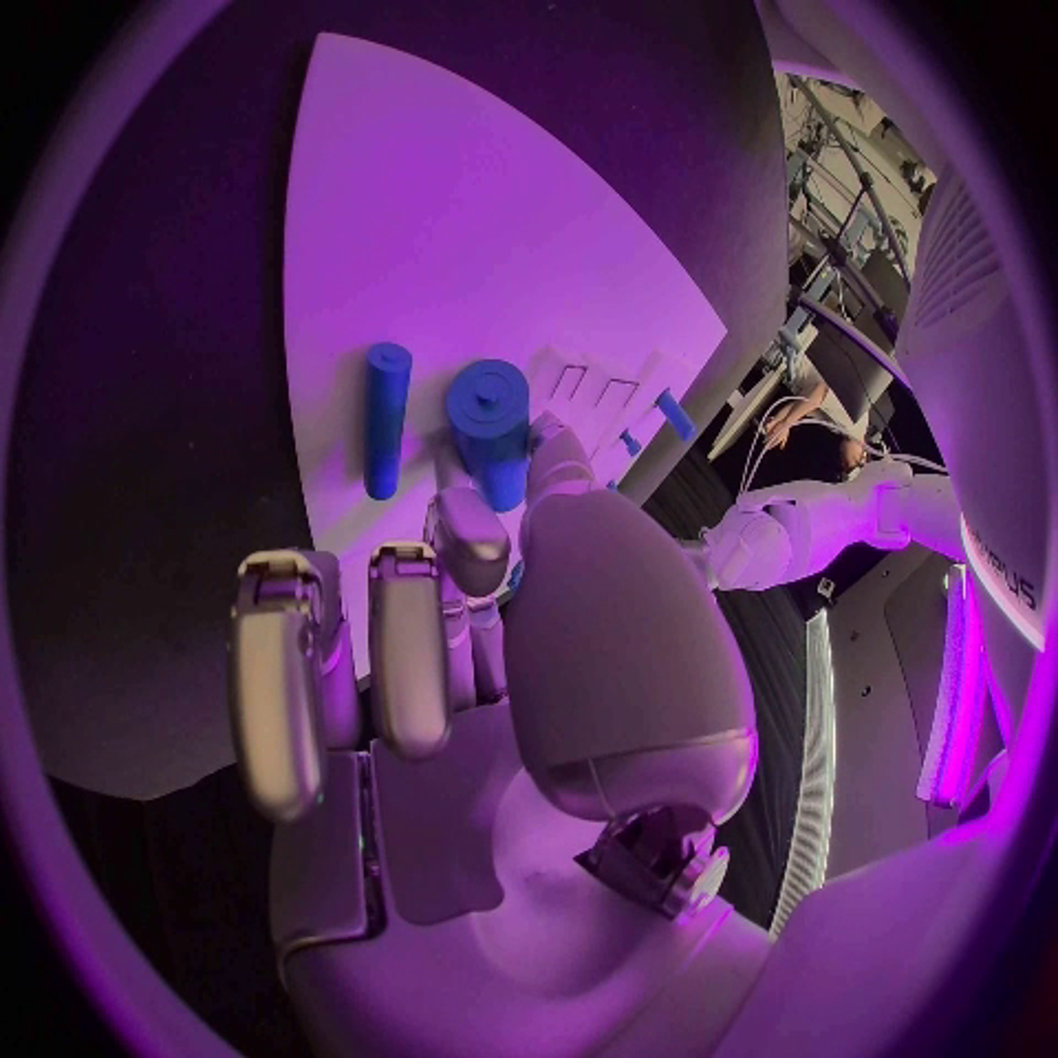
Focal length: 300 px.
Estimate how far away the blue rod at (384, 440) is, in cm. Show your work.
Actual size ~ 4.8 cm
Edge pixels: (382, 499), (389, 345)
Apparent size = sqrt((389 - 382)**2 + (499 - 345)**2) = 154 px
Depth = focal length * actual size / apparent size = 300 * 4.8 / 154 = 9.4 cm
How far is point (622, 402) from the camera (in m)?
0.180
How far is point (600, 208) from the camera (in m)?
0.091
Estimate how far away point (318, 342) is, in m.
0.068
